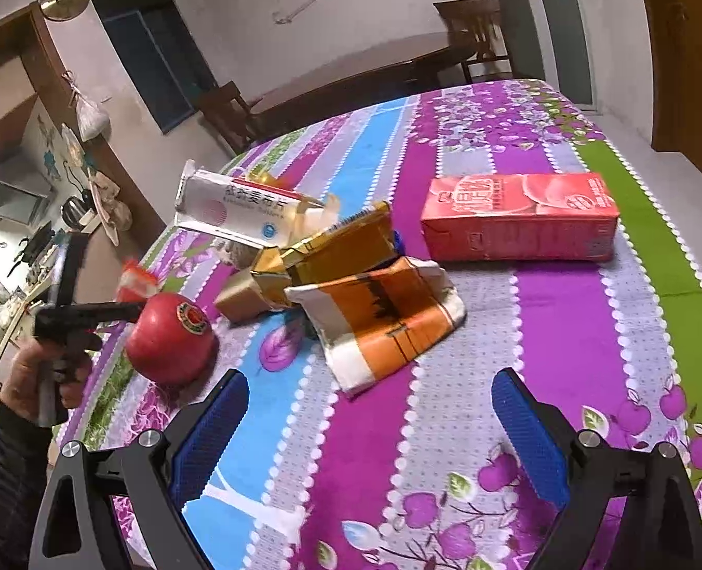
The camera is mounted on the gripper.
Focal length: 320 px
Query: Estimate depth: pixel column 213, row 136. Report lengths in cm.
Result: 176.4 cm
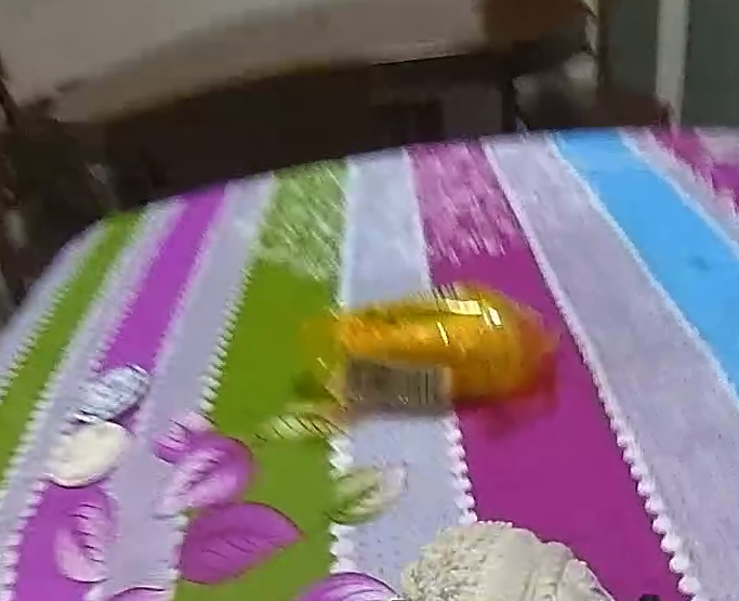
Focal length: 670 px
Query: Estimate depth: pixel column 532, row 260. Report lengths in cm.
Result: 36.7 cm
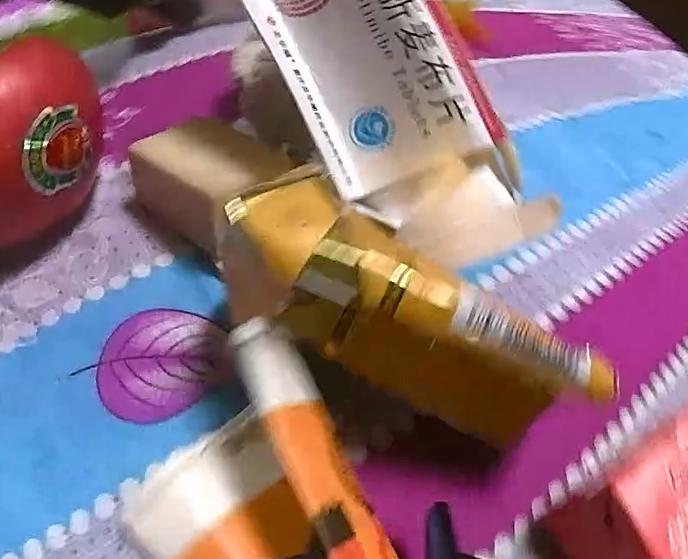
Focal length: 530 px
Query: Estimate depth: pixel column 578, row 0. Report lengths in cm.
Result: 51.6 cm
